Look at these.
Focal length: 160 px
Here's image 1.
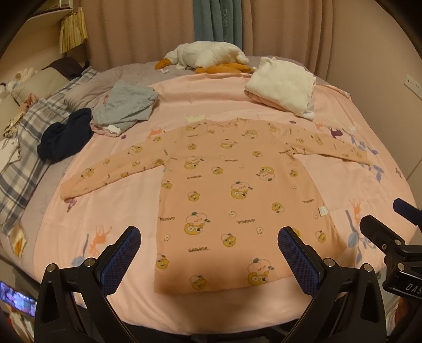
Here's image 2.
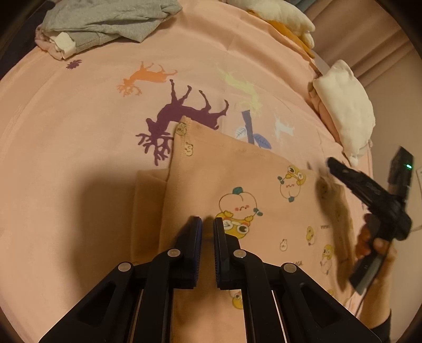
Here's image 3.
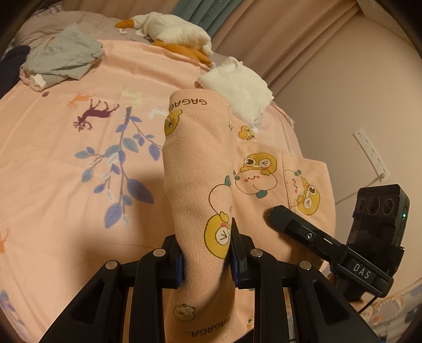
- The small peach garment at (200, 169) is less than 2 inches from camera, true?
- no
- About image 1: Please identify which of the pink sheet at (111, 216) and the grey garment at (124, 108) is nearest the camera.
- the pink sheet
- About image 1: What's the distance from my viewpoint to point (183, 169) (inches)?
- about 14.9 inches
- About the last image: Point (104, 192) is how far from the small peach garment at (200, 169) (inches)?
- about 7.7 inches
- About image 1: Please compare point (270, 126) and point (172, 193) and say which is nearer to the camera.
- point (172, 193)
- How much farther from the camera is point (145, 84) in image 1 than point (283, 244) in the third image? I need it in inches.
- 22.0 inches
